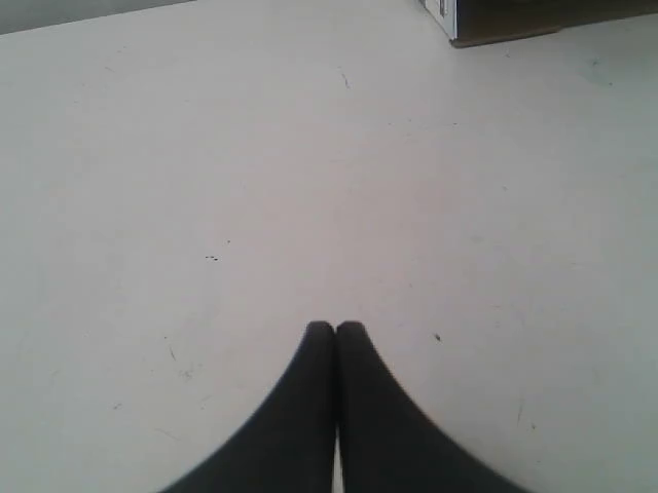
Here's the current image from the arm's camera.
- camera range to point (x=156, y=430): 0.224 m
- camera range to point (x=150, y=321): 0.266 m
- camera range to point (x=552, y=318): 0.246 m
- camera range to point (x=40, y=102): 0.454 m
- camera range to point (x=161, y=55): 0.503 m
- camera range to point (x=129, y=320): 0.268 m
